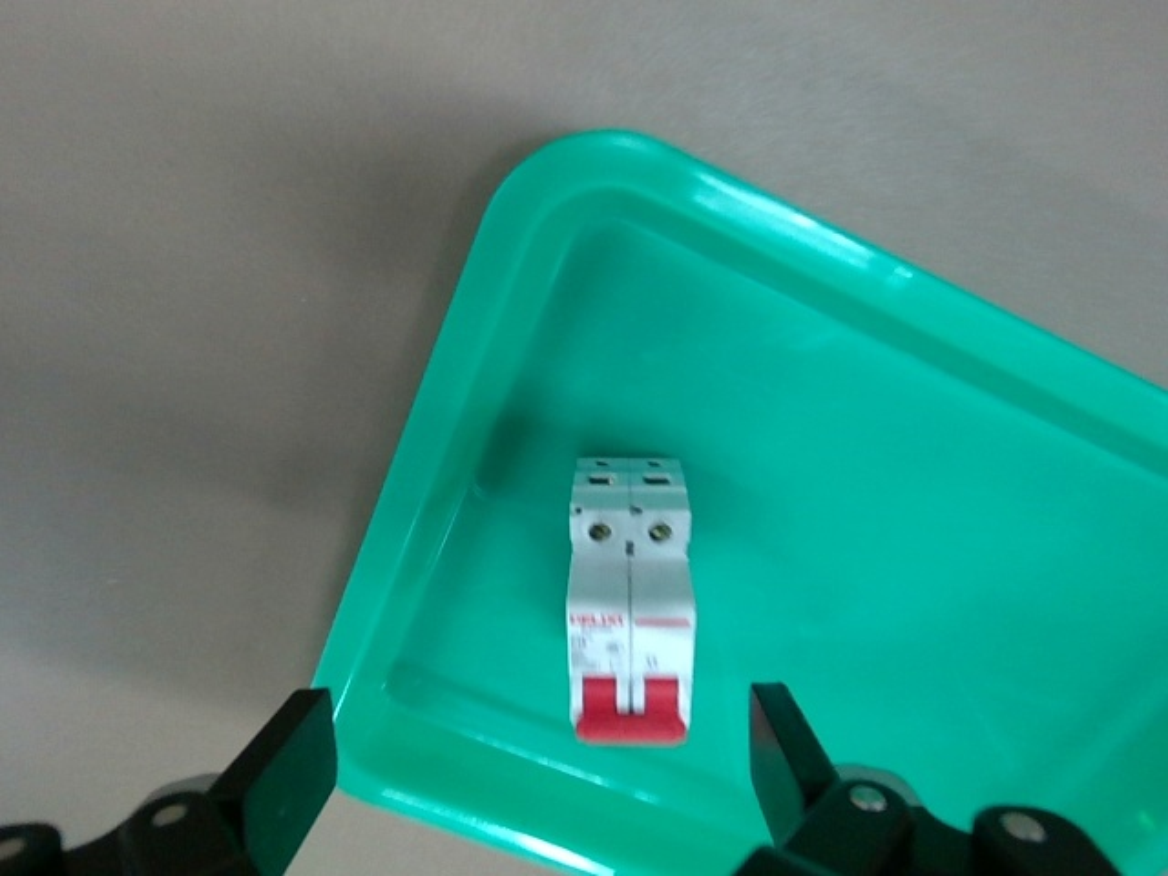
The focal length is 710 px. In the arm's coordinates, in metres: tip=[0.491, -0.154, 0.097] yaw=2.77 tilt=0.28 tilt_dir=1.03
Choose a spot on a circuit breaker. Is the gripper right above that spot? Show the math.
Circuit breaker: pixel (630, 599)
Where the gripper would land: (567, 507)
Offset right in the picture ≈ 0.021 m
Offset up in the picture ≈ 0.005 m (measured parallel to the ground, though from here the point appears below the landing spot)
Picture right, in the arm's axes = (cos(yaw), sin(yaw)) = (cos(2.77), sin(2.77)) = (-0.932, 0.363)
Picture up, in the arm's axes = (-sin(yaw), cos(yaw)) = (-0.363, -0.932)
Move = offset right · picture right + offset up · picture up = 0.021 · (-0.932, 0.363) + 0.005 · (-0.363, -0.932) = (-0.021, 0.003) m
Goal = tip + move = (0.491, -0.154) + (-0.021, 0.003) = (0.470, -0.151) m
Distance to move = √((-0.021)² + 0.003²) = 0.021 m
Lined up (within 0.02 m)? 0.021 ≥ 0.02, so no
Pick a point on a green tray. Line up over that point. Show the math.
Green tray: pixel (913, 457)
Where the gripper would land: (567, 507)
Offset right in the picture ≈ 0.117 m
Offset up in the picture ≈ 0.021 m
Picture right, in the arm's axes = (cos(yaw), sin(yaw)) = (cos(2.77), sin(2.77)) = (-0.932, 0.363)
Picture up, in the arm's axes = (-sin(yaw), cos(yaw)) = (-0.363, -0.932)
Move = offset right · picture right + offset up · picture up = 0.117 · (-0.932, 0.363) + 0.021 · (-0.363, -0.932) = (-0.117, 0.023) m
Goal = tip + move = (0.491, -0.154) + (-0.117, 0.023) = (0.374, -0.131) m
Distance to move = √((-0.117)² + 0.023²) = 0.119 m
Already lined up (within 0.02 m)? 0.119 ≥ 0.02, so no
